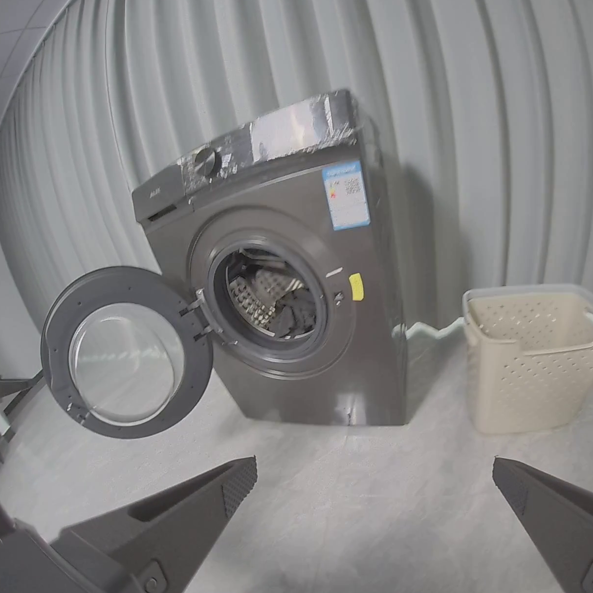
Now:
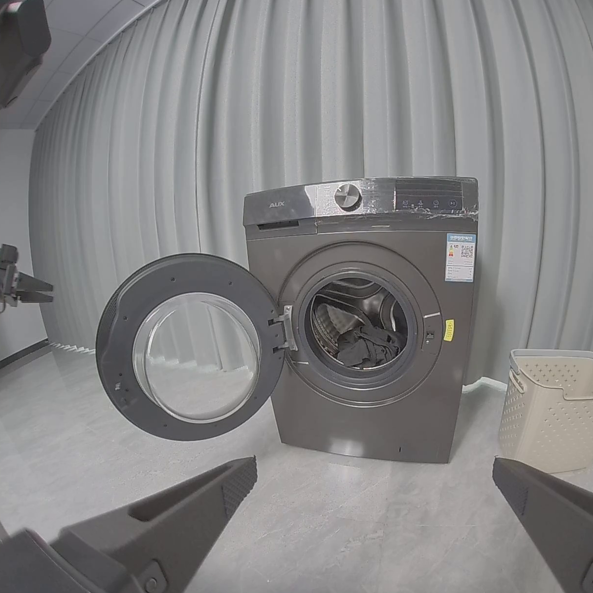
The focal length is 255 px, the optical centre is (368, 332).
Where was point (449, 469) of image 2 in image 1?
[406, 431]
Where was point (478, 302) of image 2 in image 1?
[435, 238]
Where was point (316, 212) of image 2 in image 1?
[186, 189]
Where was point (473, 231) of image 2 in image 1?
[356, 158]
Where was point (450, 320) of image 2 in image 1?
[354, 275]
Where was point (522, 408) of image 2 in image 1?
[476, 364]
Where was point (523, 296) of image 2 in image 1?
[491, 223]
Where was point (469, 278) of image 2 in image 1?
[363, 220]
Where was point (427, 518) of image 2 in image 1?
[376, 488]
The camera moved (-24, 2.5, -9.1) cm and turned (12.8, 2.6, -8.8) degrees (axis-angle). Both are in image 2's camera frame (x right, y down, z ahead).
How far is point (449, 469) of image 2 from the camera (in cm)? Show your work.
In image 1: (406, 431)
Lens distortion: too large to triangulate
Depth by eye ≈ 76.3 cm
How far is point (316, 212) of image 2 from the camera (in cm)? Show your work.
In image 1: (186, 189)
Lens distortion: too large to triangulate
Depth by eye ≈ 56.5 cm
